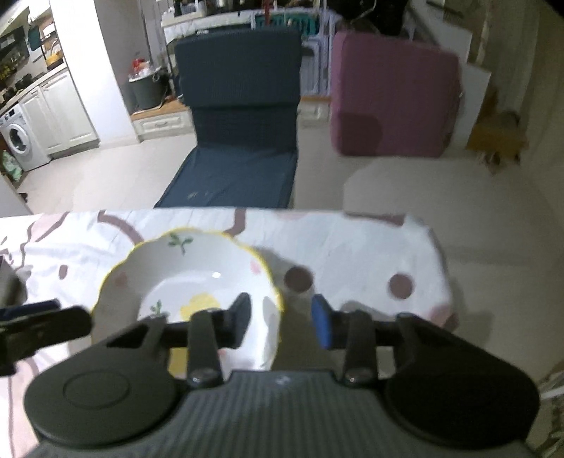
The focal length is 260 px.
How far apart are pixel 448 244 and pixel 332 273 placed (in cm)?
120.6

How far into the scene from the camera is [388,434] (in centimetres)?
3.6

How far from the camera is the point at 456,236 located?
1153mm

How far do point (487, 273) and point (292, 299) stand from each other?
130.4cm

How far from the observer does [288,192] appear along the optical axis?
747 millimetres

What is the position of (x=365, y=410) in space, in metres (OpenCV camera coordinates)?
(0.017, 0.035, 0.044)

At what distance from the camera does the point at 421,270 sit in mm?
208

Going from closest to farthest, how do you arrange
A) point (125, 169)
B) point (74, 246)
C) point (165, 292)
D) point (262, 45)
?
point (165, 292), point (74, 246), point (262, 45), point (125, 169)

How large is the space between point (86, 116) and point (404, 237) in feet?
7.947

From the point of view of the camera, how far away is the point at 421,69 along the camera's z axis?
3.423 feet

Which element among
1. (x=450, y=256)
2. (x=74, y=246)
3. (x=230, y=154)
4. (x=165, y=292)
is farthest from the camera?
(x=450, y=256)

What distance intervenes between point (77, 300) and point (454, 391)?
300 millimetres

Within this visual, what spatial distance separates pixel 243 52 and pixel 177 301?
676 mm

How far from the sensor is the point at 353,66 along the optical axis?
1.070 metres

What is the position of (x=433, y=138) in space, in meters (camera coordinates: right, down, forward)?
(0.961, -0.652, 1.394)

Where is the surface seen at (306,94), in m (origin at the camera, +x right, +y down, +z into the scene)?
(0.142, -0.907, 1.448)

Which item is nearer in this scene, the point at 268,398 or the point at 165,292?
the point at 268,398

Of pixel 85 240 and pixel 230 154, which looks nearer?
pixel 85 240

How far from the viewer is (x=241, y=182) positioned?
2.532 ft

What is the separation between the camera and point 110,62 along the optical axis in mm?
1197

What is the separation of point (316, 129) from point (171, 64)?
1137mm

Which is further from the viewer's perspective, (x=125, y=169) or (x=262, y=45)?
(x=125, y=169)

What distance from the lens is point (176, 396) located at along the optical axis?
0.046m
